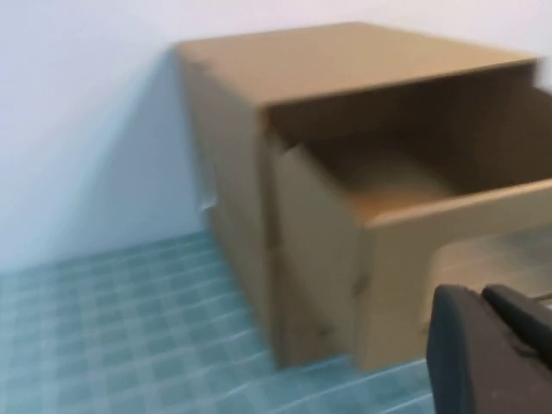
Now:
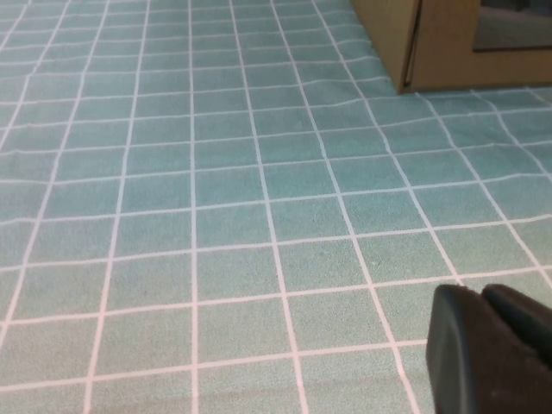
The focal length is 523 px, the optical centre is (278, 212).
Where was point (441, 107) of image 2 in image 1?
[310, 383]
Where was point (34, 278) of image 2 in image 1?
out of view
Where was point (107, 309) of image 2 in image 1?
out of view
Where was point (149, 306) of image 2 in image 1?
out of view
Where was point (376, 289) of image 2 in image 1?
out of view
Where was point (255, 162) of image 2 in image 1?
out of view
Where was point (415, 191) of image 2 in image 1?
out of view
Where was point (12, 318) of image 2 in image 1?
out of view
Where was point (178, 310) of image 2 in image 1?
out of view
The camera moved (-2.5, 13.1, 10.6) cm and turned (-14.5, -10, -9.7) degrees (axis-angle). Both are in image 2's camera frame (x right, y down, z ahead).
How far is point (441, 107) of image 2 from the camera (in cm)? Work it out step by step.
Same point in image 1: (310, 383)
Lens distortion: small
Without the rotation = (310, 383) rotated by (14.5, 10, 9.7) degrees = (382, 258)
Disparity in y = 258 - 107 = 151 px
Pixels from centre = 258 - 212 = 46 px
Depth = (focal length · move down - pixels from centre · move ahead) / disparity = (523 · 13.1 - 46 · 10.6) / 151 = (6851.3 - 487.6) / 151 = 6363.7 / 151 = 42.1 cm
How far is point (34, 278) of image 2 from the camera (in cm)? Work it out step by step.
Same point in image 1: out of view, so can't triangulate
Estimated depth ≈ 30.2 cm
